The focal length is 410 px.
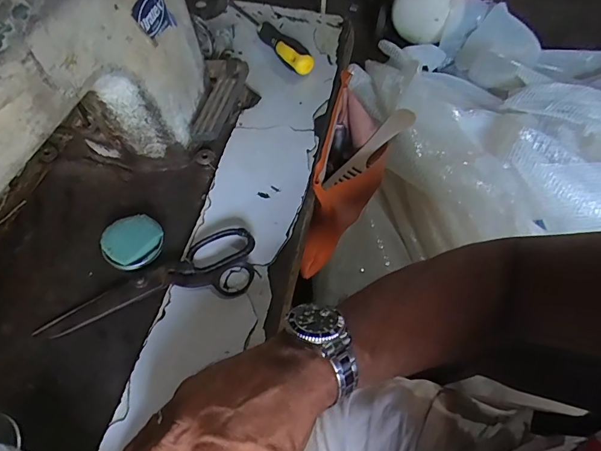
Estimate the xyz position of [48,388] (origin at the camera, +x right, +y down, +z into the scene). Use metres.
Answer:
(-0.197, 0.127, 0.318)

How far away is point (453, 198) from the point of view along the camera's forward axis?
0.947m

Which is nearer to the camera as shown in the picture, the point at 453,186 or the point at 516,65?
the point at 453,186

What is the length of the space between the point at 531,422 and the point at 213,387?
1.161ft

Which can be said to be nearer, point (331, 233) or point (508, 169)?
point (331, 233)

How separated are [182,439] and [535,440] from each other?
1.151 ft

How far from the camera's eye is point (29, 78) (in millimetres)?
230

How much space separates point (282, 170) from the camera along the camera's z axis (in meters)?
0.437

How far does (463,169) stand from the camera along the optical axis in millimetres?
970

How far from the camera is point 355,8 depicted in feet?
7.338

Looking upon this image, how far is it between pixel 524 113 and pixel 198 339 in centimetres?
119.7

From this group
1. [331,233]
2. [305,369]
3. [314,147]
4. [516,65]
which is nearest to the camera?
[305,369]

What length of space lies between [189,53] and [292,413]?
340 mm

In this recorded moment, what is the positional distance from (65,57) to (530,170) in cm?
107.1

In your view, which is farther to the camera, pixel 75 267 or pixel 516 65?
pixel 516 65

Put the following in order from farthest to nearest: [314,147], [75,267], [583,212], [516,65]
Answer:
[516,65]
[583,212]
[314,147]
[75,267]

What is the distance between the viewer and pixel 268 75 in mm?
508

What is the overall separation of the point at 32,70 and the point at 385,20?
5.623 feet

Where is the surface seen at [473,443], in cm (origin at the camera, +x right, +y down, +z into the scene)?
(19.1, 24.1, 46.6)

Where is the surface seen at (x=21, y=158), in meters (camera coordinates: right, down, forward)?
(-0.163, -0.039, 0.236)

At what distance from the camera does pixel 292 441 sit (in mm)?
252

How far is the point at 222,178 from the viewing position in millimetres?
426

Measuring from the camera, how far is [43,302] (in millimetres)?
355
